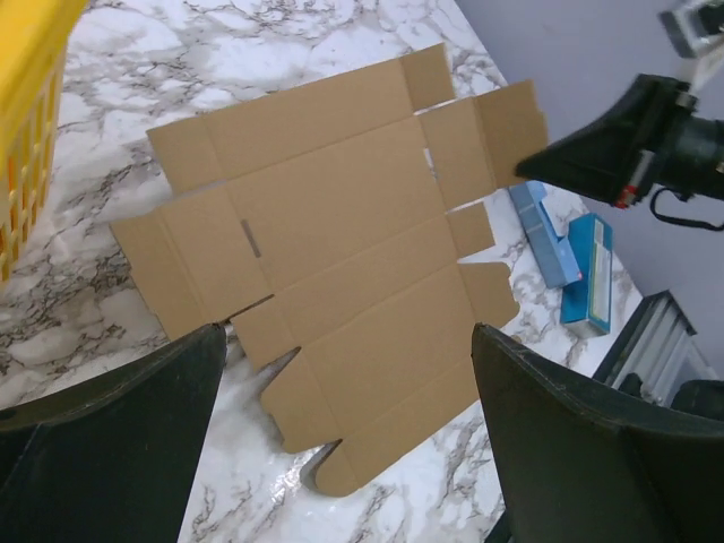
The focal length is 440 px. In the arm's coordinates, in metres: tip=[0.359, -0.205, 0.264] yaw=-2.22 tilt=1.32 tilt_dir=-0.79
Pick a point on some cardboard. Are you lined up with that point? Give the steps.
Cardboard: pixel (315, 232)
Spot straight below the gripper: (204, 410)
Offset right in the image ≈ 0.051 m
Offset up in the image ≈ 0.131 m
Image right, in the arm's axes = (cos(yaw), sin(yaw)) = (cos(-2.22), sin(-2.22)) = (-0.605, -0.797)
Image up, in the arm's axes = (-sin(yaw), cos(yaw)) = (0.797, -0.605)
Move = offset right × image right + offset up × image up = 0.051 × (-0.605, -0.797) + 0.131 × (0.797, -0.605) = (0.074, -0.120) m
Target = tip + move = (0.359, -0.205) + (0.074, -0.120) = (0.433, -0.325) m
Length of the move = √(0.074² + (-0.120)²) = 0.141 m
Lined up (within 0.02 m)? 0.141 ≥ 0.02, so no
